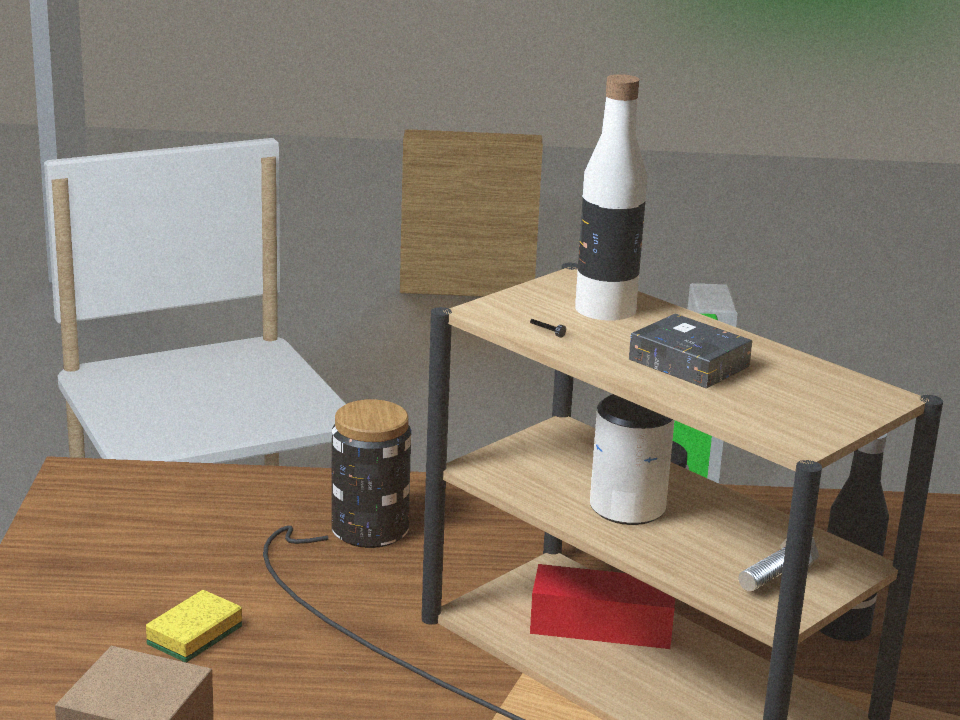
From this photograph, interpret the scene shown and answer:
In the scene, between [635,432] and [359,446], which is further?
[359,446]

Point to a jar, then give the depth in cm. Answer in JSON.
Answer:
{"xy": [370, 473], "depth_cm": 187.1}

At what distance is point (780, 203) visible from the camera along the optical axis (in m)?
5.538

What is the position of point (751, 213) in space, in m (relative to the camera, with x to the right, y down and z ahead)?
(0.872, -0.471, 5.434)

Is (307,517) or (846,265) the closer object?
(307,517)

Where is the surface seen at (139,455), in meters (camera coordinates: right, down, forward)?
(-0.557, 0.156, 2.769)

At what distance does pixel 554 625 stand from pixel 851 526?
0.320 metres

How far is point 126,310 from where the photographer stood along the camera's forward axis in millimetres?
3069

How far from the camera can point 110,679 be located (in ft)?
4.959

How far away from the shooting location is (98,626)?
1750 mm

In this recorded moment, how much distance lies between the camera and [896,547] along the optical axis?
5.118ft

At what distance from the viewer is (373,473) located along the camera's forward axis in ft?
6.139

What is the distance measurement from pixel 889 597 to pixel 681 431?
4.297ft

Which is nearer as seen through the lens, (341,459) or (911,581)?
(911,581)

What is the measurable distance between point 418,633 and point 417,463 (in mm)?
2010

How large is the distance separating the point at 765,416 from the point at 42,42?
3.343 meters

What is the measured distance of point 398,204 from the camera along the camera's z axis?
5375 millimetres

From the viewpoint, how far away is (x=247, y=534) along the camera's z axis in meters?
1.933
